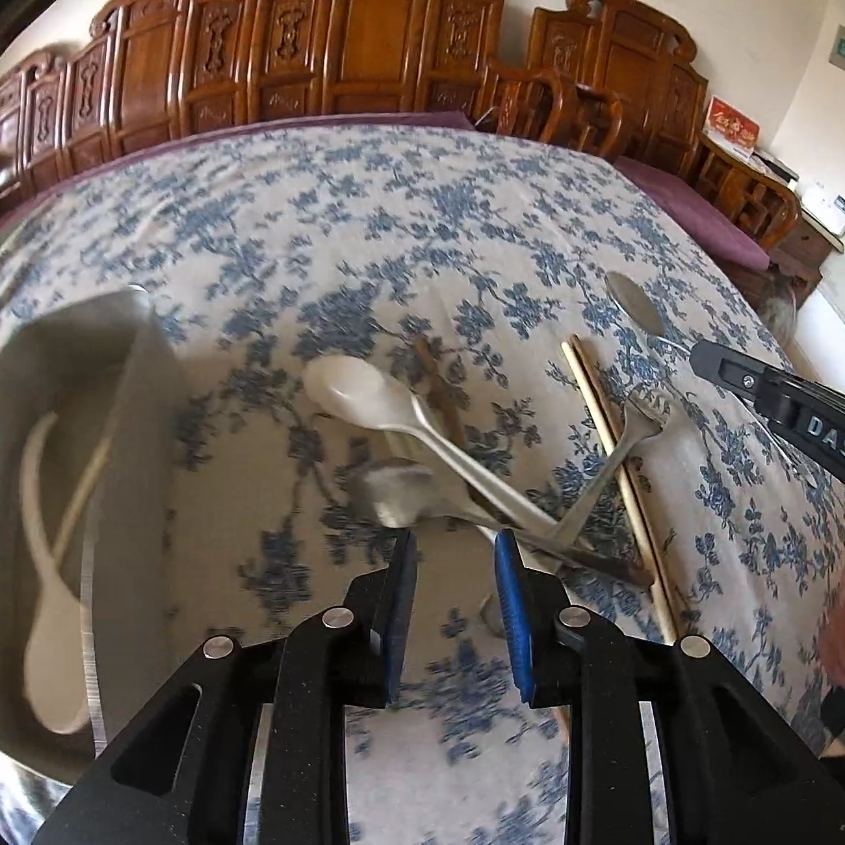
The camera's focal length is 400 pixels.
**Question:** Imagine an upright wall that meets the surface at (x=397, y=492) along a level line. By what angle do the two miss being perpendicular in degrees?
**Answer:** around 16 degrees

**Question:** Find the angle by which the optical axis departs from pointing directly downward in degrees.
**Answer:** around 34 degrees

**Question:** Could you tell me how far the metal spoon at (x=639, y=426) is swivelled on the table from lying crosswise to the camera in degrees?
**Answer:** around 42 degrees

